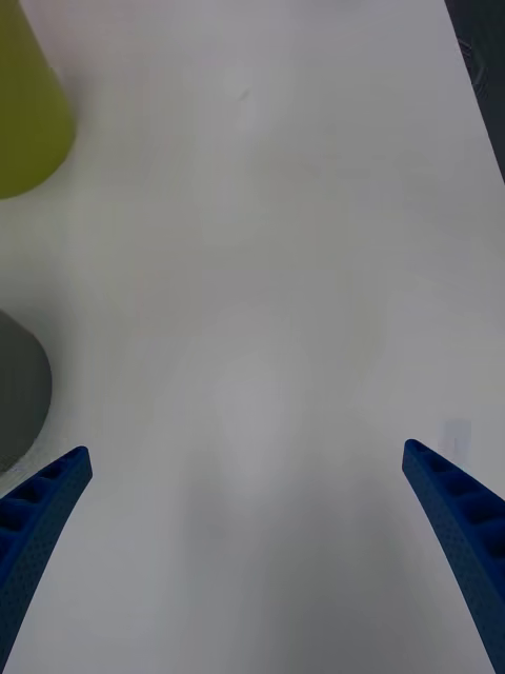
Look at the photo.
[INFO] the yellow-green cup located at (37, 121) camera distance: 0.390 m
